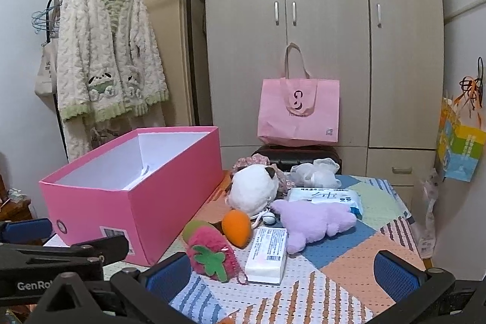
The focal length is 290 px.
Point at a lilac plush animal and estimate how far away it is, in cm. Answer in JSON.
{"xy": [307, 222], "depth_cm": 37.0}
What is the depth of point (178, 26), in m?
1.177
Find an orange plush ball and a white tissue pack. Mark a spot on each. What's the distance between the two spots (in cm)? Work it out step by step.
Orange plush ball: at (235, 222), depth ≈ 37.7 cm
White tissue pack: at (265, 265), depth ≈ 31.1 cm
Gap across the image ≈ 6.0 cm
Depth gap = 37.7 - 31.1 = 6.6 cm
Total distance = sqrt(gap across the image^2 + depth gap^2) = sqrt(6.0^2 + 6.6^2) = 8.9 cm
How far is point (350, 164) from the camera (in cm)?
128.7
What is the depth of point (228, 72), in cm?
116.2
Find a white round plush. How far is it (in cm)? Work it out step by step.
Location: (254, 189)
Edge pixels: (231, 183), (276, 196)
Size in pixels = sqrt((276 - 231)^2 + (196 - 183)^2) = 47 px
Real size ≈ 7.1 cm
Depth = focal length * real size / size in pixels = 290 * 7.1 / 47 = 43.8 cm
